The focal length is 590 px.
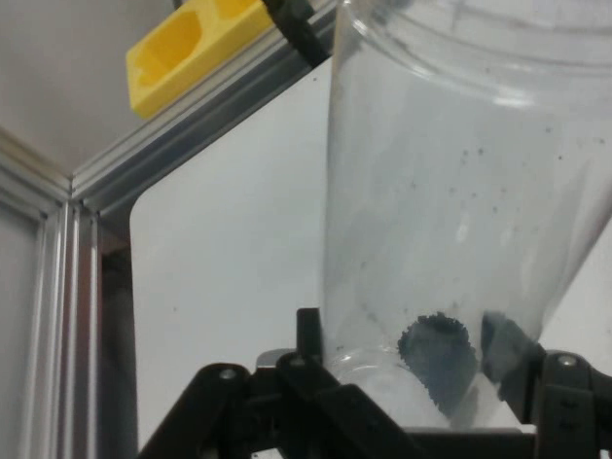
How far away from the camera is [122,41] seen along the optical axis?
1457mm

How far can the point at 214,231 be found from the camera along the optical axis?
0.555m

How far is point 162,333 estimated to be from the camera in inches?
20.50

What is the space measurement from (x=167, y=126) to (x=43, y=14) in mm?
596

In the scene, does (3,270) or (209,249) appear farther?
(3,270)

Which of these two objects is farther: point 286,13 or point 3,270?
point 3,270

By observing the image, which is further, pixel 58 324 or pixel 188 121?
pixel 188 121

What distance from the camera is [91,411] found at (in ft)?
2.026

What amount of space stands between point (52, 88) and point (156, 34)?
0.293 meters

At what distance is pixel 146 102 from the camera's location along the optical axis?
2.611ft

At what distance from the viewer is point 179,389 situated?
47.5 centimetres

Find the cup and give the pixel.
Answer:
(460,192)

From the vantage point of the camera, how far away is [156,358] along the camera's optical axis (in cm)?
50.9

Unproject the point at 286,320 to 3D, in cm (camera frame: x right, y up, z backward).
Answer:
(-1.5, -7.0, -45.2)

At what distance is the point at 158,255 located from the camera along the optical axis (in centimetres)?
58.3

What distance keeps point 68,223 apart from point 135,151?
133mm

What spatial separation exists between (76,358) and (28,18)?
0.754 m

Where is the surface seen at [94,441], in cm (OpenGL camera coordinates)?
(-21.1, -21.3, -59.2)
